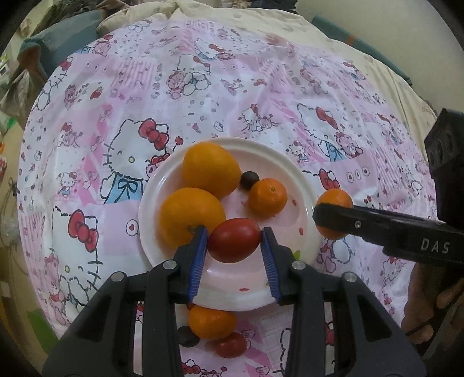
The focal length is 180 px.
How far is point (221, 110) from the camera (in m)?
0.260
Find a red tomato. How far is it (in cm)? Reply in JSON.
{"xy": [234, 244], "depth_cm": 10.8}
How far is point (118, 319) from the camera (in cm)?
4.1
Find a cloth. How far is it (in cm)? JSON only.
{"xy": [232, 87], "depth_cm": 31.3}
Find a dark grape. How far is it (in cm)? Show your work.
Position in the image: (249, 180)
Opposite edges: (241, 187), (255, 172)
Span in the image = sqrt((255 - 241)^2 + (187 - 172)^2) = 21 px
Actual span ≈ 2.5 cm
Distance from the camera = focal length * actual span / span in the image = 180 * 2.5 / 21 = 21.4 cm
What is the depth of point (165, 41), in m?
0.331
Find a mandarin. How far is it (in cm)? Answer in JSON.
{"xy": [267, 198], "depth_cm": 18.6}
